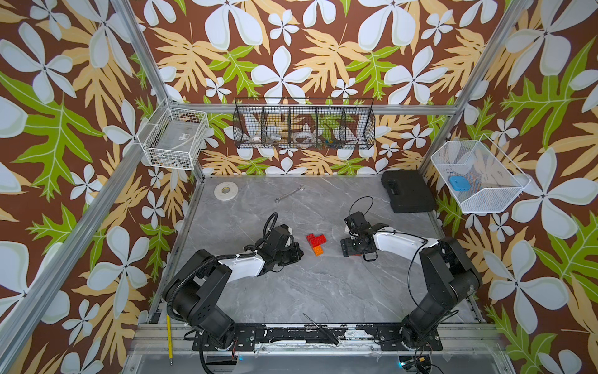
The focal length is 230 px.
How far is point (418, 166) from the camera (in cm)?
122.4
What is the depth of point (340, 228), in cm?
102.6
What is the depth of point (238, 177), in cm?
126.2
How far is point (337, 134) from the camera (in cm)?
101.8
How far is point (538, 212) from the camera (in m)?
0.630
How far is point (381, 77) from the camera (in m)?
0.866
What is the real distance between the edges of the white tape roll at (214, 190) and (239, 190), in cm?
12.7
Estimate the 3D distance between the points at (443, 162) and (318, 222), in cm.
64.0
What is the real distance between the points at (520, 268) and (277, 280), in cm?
77.8
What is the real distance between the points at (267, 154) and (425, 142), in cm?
78.0
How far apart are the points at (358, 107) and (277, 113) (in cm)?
33.2
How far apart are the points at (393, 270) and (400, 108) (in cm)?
67.2
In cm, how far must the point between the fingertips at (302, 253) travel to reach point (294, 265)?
5.9
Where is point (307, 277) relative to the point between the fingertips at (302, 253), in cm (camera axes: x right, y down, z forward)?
1.7, 8.8, -2.1
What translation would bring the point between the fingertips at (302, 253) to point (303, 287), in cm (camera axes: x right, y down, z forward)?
0.1, 11.7, -4.5
